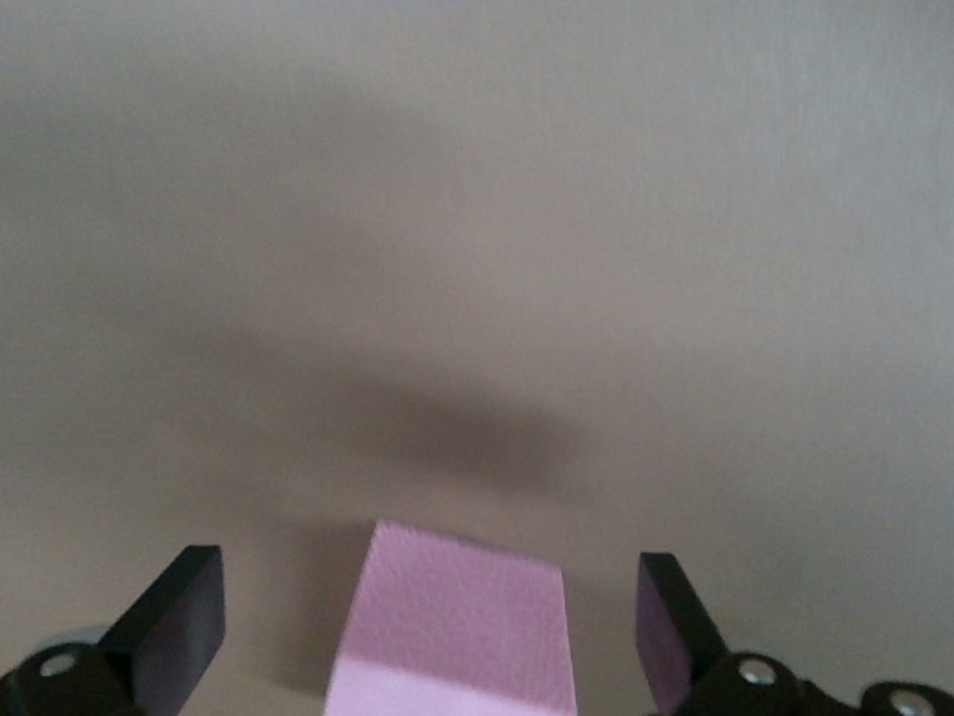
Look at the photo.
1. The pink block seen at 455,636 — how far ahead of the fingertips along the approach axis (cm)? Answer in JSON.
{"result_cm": 1.3}
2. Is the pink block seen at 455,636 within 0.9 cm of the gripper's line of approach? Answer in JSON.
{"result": false}
